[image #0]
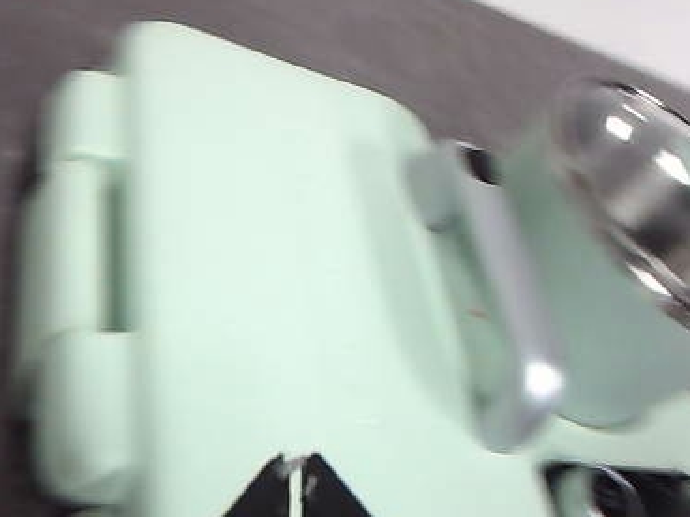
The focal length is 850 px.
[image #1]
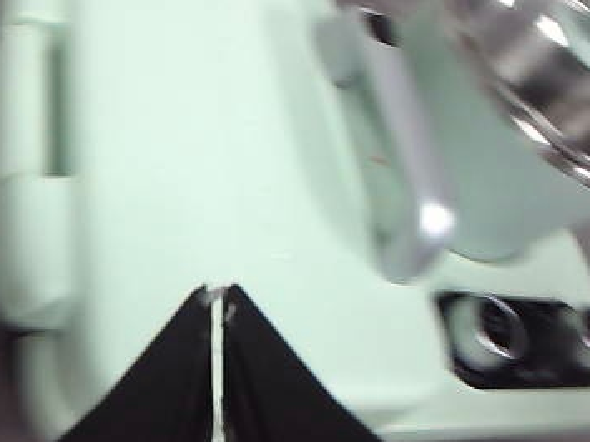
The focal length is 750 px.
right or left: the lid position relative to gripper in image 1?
right

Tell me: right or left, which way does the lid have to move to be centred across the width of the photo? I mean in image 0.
left

